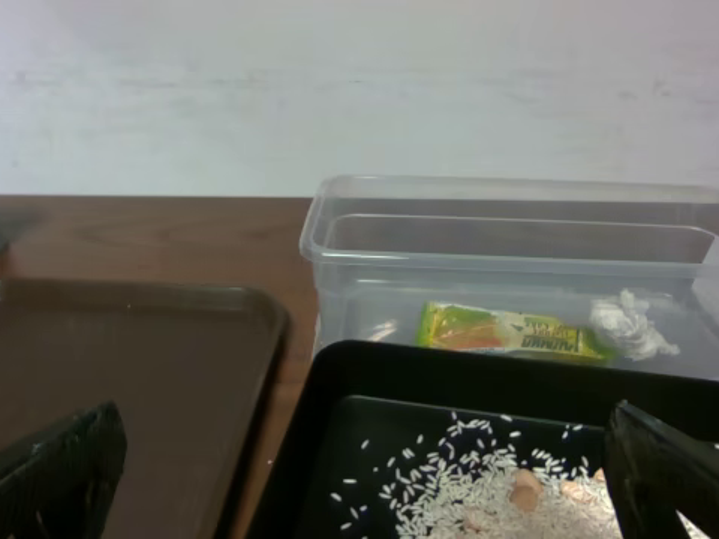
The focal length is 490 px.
the small crinkled green-and-yellow snack wrapper at (462, 328) offset from fingertips along pointing direction: 20.5 centimeters
fingertips → the black tray at (385, 390): 23.2 centimeters
the small crinkled green-and-yellow snack wrapper at (462, 328) L/R of the jaws: right
